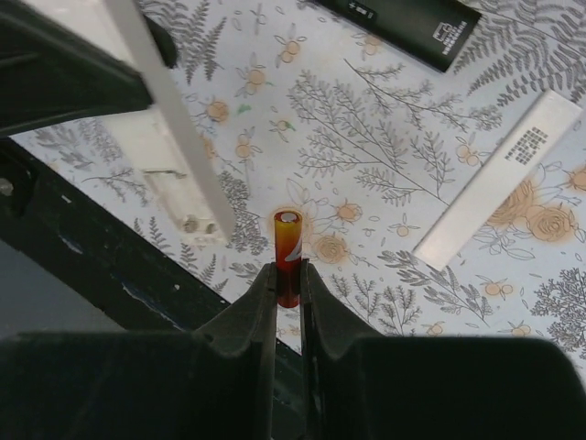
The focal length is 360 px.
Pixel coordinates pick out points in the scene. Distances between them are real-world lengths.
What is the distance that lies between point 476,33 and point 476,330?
23.7cm

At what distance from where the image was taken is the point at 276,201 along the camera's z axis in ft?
1.04

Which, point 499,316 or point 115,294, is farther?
point 115,294

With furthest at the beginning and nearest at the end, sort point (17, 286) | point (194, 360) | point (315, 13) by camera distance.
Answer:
point (17, 286), point (315, 13), point (194, 360)

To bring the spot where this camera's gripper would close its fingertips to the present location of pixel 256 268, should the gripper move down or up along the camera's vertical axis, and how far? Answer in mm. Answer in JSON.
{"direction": "down", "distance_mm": 23}

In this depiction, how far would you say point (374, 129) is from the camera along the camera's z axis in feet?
0.91

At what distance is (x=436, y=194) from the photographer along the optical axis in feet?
0.93

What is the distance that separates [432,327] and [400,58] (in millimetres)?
228

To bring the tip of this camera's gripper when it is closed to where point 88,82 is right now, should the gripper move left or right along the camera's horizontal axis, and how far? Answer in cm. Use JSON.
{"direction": "left", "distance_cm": 7.1}

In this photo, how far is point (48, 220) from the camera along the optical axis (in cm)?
39.2

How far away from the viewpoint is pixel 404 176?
0.28 metres

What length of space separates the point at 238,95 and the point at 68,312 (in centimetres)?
34.1

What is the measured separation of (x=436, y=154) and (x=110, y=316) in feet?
1.28

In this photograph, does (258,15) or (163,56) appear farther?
(258,15)

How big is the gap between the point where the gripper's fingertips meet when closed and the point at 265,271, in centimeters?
2.0

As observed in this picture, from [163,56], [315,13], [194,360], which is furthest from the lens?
[315,13]

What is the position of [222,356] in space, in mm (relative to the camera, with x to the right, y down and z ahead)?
(-8, 16, 42)

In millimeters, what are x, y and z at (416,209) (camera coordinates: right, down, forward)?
(99, -12, 291)

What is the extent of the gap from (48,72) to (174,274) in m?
0.28

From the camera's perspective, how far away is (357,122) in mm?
280

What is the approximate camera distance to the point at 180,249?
360mm

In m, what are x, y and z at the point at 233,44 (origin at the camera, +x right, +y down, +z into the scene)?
(-0.047, -0.141, 0.282)

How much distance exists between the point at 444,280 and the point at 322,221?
0.12 metres

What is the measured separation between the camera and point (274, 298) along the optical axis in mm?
111

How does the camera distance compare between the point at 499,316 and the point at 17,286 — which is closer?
the point at 499,316

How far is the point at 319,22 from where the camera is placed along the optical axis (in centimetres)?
26.2

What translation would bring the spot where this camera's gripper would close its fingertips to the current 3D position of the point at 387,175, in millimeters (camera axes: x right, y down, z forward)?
(77, -58, 138)
